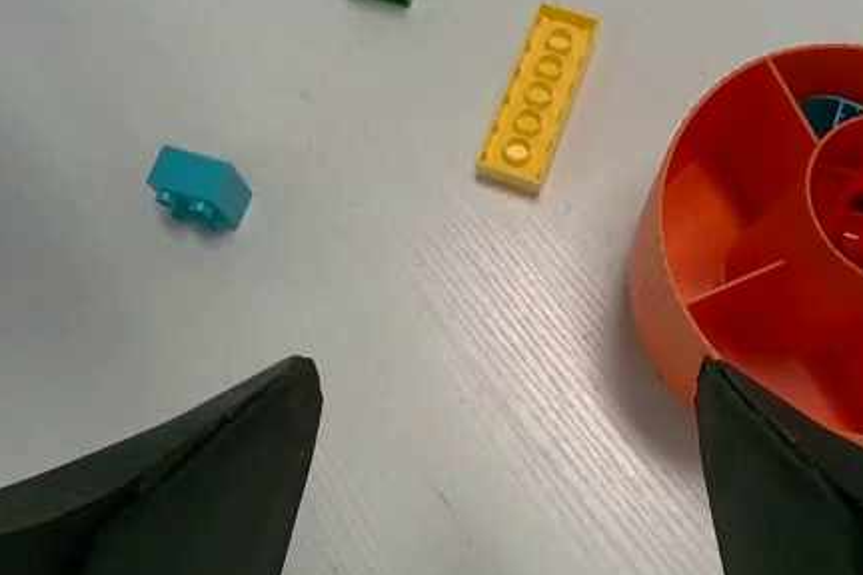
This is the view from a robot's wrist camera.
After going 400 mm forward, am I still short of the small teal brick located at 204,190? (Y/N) N
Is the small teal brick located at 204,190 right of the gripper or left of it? left
